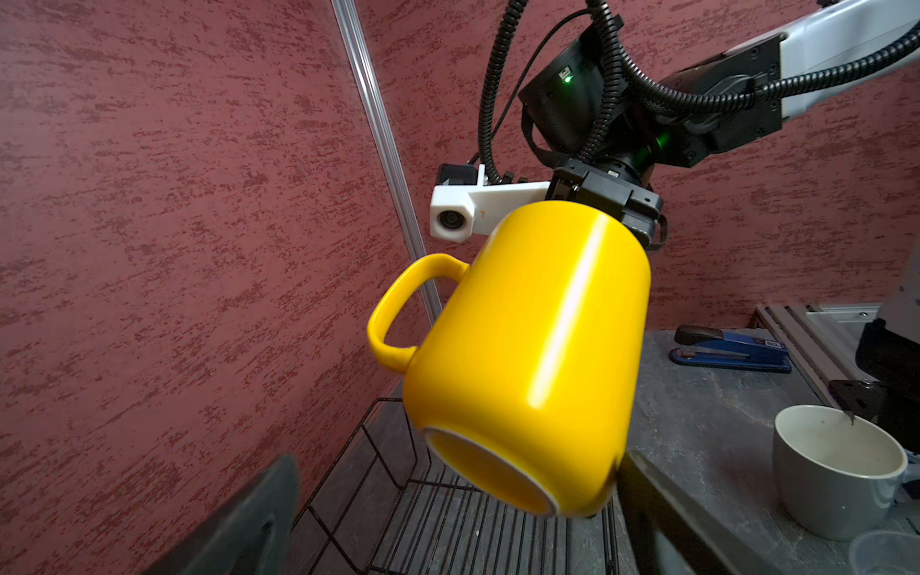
How far off is the yellow mug from whoever took this picture? -> 94 millimeters.
wrist camera vertical offset from the tool axis to the yellow mug -> Up 25 millimeters.
what's the side-to-side gap from the fingers to the yellow mug -> Right 19 millimeters.
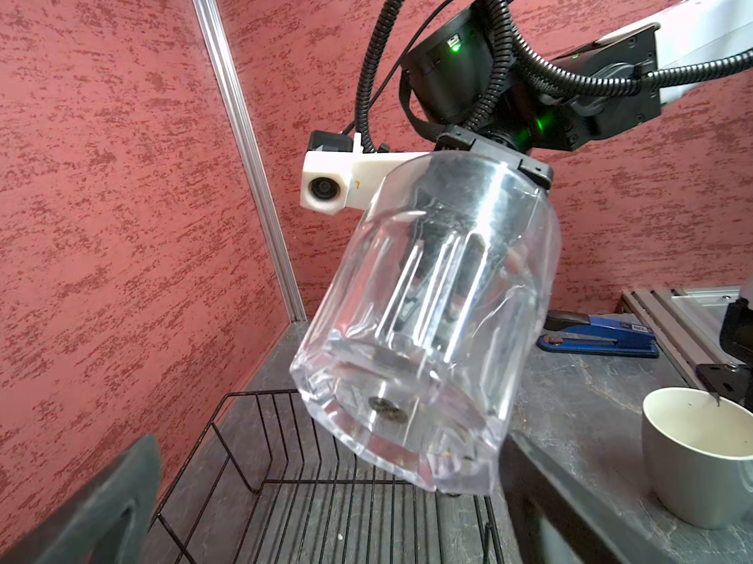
How far off is the grey mug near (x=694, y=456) from whoever took this picture? -> 303 millimeters.
wrist camera vertical offset from the tool axis to the grey mug -> Down 198 millimeters.
what's the side-to-side gap from the fingers to the grey mug -> Right 324 millimeters.
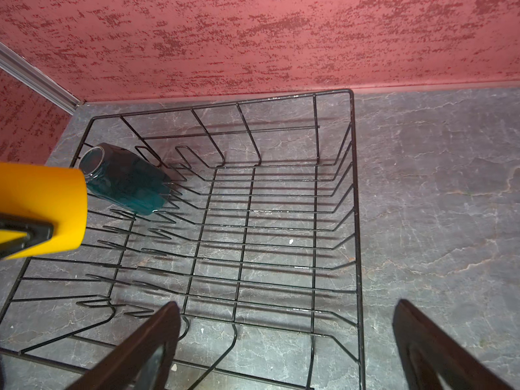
How far off is the dish rack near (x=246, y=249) from whoever took this picture? -> 362 millimeters.
what's the side-to-side gap from the fingers to the dish rack -> Left 63 millimeters.
